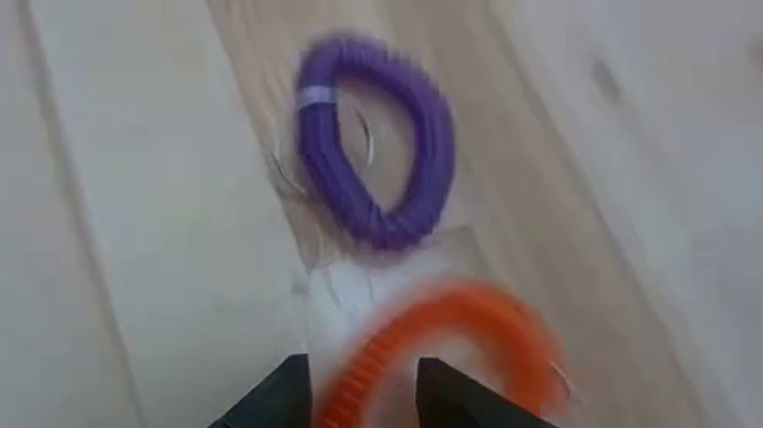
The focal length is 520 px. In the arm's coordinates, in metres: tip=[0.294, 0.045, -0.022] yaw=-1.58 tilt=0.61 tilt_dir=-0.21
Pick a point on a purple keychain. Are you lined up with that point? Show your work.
Purple keychain: at (378, 142)
Going straight down, the gripper lands at: (364, 374)
Error right in the image ≈ 0.005 m
Error up in the image ≈ 0.057 m
Image right, in the arm's axes = (cos(yaw), sin(yaw)) = (cos(-1.58), sin(-1.58)) = (-0.009, -1.000)
Image up, in the arm's axes = (-sin(yaw), cos(yaw)) = (1.000, -0.009)
Move = error right × image right + error up × image up = 0.005 × (-0.009, -1.000) + 0.057 × (1.000, -0.009) = (0.057, -0.006) m
Goal = tip + move = (0.294, 0.045) + (0.057, -0.006) = (0.351, 0.039) m
Distance to move = √(0.057² + (-0.006)²) = 0.057 m
Lined up (within 0.02 m)? 0.057 ≥ 0.02, so no
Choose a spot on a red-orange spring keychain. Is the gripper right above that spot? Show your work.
Red-orange spring keychain: at (349, 400)
Going straight down, the gripper lands at: (364, 374)
Error right in the image ≈ -0.004 m
Error up in the image ≈ -0.005 m
Image right, in the arm's axes = (cos(yaw), sin(yaw)) = (cos(-1.58), sin(-1.58)) = (-0.009, -1.000)
Image up, in the arm's axes = (-sin(yaw), cos(yaw)) = (1.000, -0.009)
Move = error right × image right + error up × image up = -0.004 × (-0.009, -1.000) + (-0.005) × (1.000, -0.009) = (-0.005, 0.004) m
Goal = tip + move = (0.294, 0.045) + (-0.005, 0.004) = (0.289, 0.049) m
Distance to move = √((-0.005)² + 0.004²) = 0.006 m
Lined up (within 0.02 m)? 0.006 < 0.02, so yes
